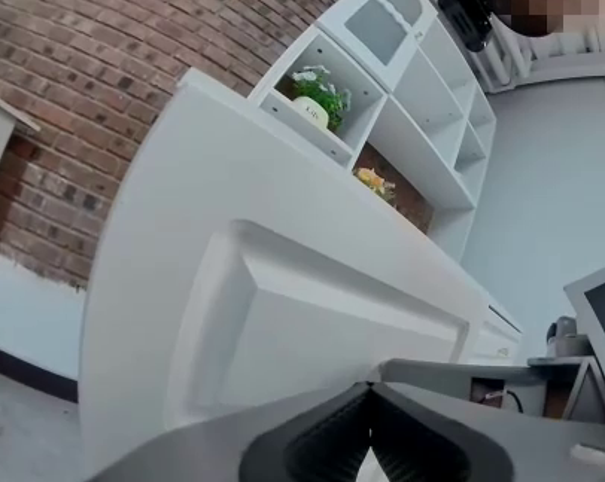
> How far is point (x=567, y=167) from where the picture was taken?
71.8 cm.
> Does the camera see point (x=562, y=136) at a greater distance than point (x=315, y=127)? (Y/N)
Y.
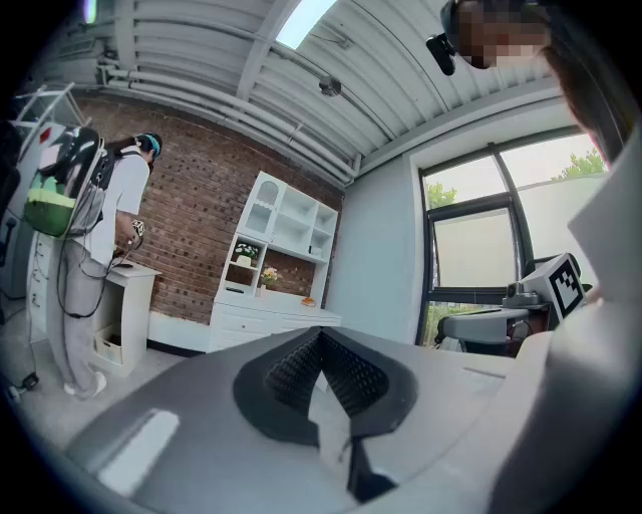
> How far is point (x=330, y=247) from where the picture was taken?
172.2 cm.
> Does the camera see point (x=407, y=297) at a greater distance than point (x=228, y=228)? (Y/N)
N.
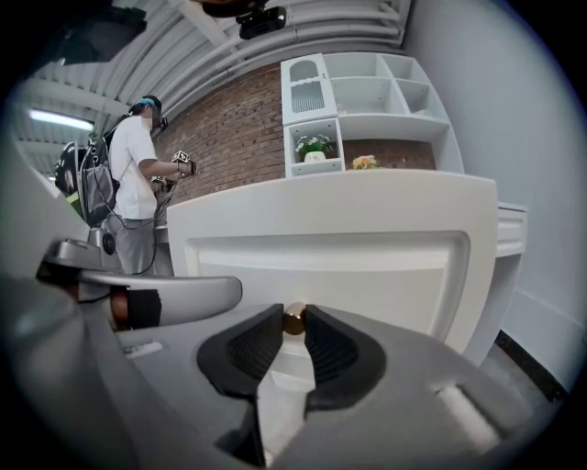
> How far is point (x=377, y=198) from where the picture was taken?
9.4 cm.
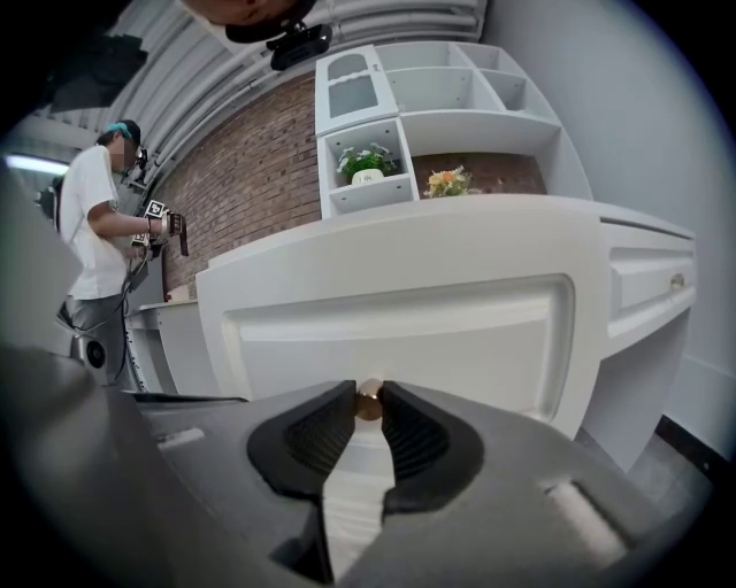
> How far is point (x=266, y=209) from where the picture was taken?
87.9 cm.
